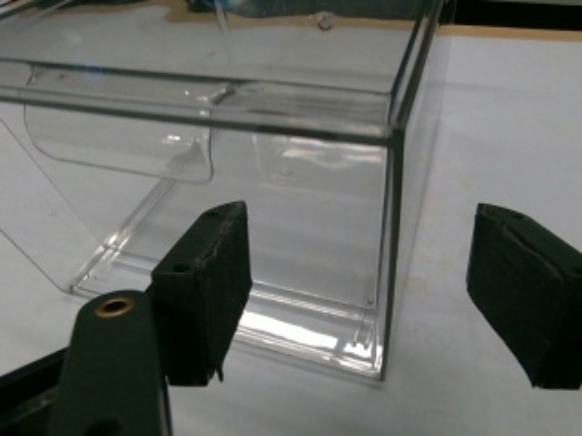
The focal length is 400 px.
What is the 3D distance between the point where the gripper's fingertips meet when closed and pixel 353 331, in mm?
69

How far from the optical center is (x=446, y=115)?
0.868ft

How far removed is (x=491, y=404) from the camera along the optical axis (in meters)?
0.136

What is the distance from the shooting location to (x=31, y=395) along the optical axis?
0.217ft

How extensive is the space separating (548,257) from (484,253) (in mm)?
19

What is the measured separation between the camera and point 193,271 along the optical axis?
0.228ft

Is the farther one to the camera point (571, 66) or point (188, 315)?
point (571, 66)

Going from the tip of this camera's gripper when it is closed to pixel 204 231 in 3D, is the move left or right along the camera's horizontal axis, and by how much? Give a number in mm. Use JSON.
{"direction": "left", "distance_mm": 37}

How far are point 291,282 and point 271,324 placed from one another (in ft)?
0.067

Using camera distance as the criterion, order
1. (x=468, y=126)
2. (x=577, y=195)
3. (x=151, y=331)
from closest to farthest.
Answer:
(x=151, y=331), (x=577, y=195), (x=468, y=126)

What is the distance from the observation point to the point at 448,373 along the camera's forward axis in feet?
0.480

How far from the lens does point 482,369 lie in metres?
0.145

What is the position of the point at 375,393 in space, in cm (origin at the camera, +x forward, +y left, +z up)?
(14.6, -3.2, -6.6)

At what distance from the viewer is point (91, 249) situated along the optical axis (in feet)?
0.661

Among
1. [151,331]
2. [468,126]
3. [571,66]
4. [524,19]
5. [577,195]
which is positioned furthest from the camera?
[524,19]

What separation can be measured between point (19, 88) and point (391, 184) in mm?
91

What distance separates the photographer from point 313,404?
0.483ft

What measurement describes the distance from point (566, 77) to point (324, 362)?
0.284 metres

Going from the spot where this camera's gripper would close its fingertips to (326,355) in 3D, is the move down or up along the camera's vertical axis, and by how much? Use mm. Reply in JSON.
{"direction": "down", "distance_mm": 49}

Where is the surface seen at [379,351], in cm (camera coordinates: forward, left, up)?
(15.3, -3.5, -5.3)

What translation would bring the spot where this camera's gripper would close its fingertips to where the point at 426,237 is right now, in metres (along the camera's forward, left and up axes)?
(0.082, -0.049, -0.003)

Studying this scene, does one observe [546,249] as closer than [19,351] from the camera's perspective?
Yes

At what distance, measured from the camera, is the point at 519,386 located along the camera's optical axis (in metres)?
0.139

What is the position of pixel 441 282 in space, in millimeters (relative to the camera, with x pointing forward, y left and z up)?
(174, -68, -29)

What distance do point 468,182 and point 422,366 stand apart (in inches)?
4.47

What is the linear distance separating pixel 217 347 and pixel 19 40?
13.9cm

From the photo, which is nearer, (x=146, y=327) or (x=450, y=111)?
(x=146, y=327)
